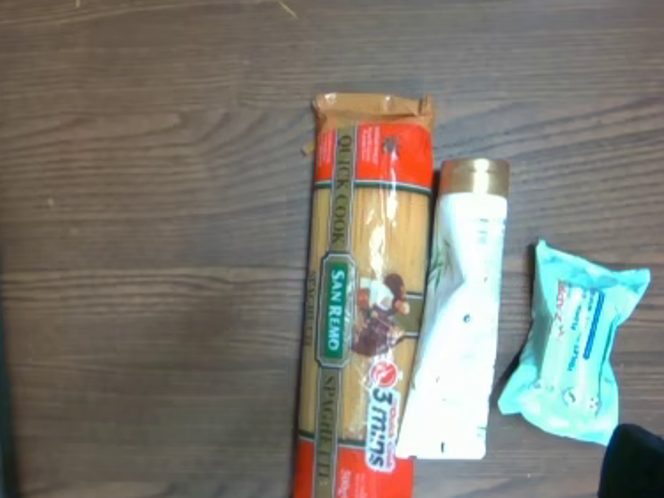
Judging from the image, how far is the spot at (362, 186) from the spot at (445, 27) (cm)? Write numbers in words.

Fifteen centimetres.

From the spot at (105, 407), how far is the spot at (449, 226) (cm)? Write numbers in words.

Twenty-nine centimetres.

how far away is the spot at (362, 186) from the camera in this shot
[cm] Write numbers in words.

Forty-one centimetres.

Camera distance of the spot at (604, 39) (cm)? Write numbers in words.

Forty-six centimetres.

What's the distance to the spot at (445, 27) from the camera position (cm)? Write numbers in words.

Forty-six centimetres.

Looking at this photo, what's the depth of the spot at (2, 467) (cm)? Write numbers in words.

Forty centimetres.

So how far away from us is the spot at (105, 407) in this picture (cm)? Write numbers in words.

Forty-three centimetres.

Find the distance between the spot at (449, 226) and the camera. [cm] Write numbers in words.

Forty centimetres.

